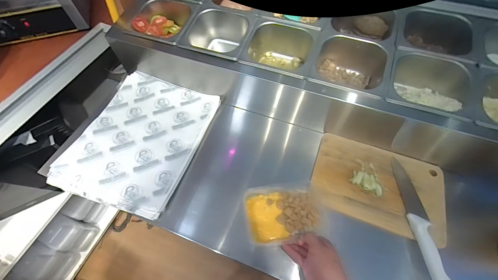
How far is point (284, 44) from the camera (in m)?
0.554
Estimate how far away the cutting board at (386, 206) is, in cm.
54.6
